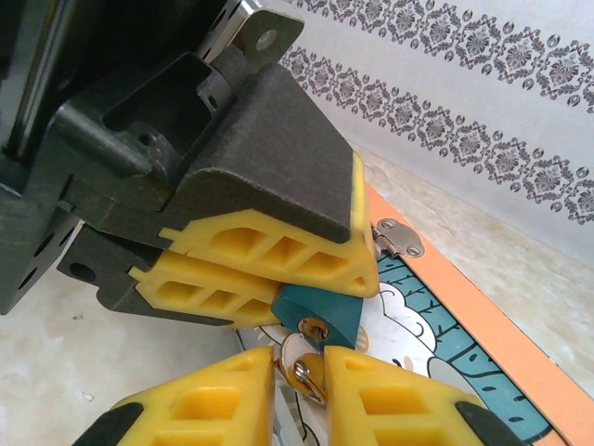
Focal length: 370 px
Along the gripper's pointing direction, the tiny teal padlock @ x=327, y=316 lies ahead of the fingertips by 6 millimetres.
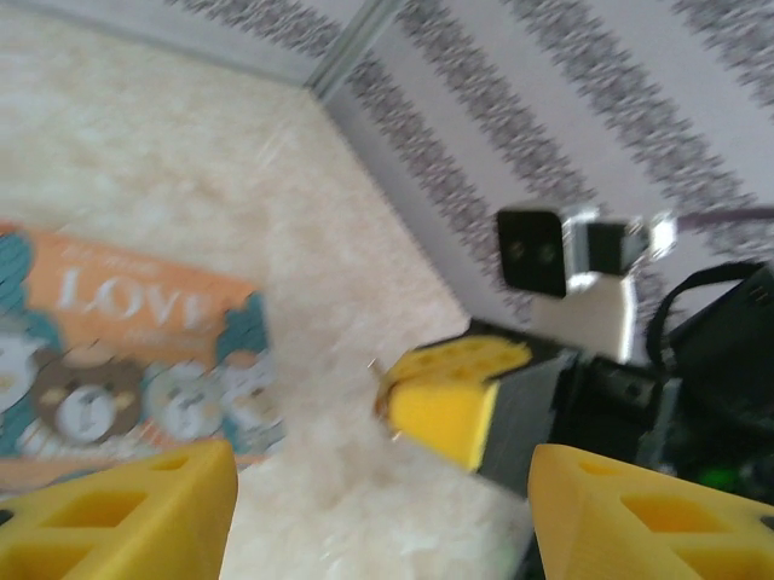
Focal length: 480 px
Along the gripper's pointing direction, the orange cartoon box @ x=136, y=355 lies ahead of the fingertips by 146 millimetres.
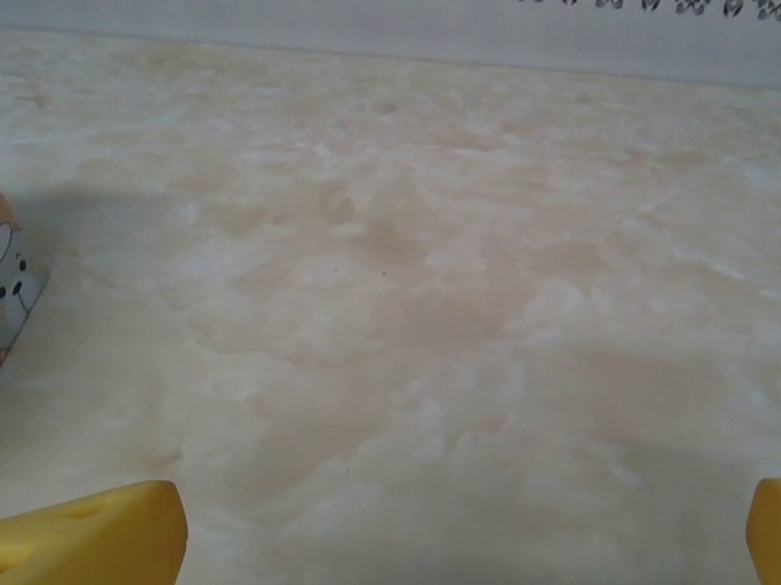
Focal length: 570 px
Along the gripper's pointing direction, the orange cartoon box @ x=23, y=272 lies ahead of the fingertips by 136 millimetres.
